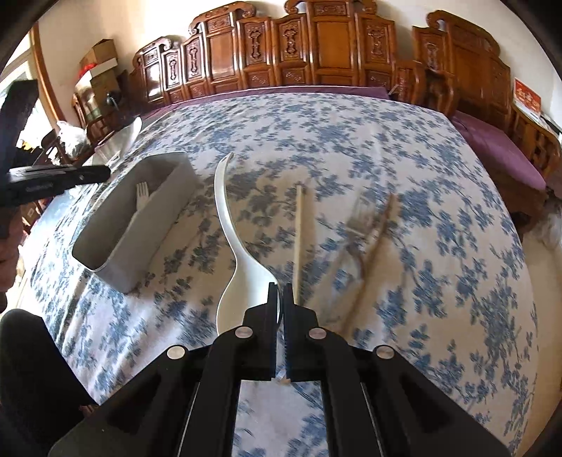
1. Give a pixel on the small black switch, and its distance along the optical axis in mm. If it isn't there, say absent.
absent
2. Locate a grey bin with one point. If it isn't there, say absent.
(x=141, y=225)
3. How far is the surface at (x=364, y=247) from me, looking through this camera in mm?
206 millimeters
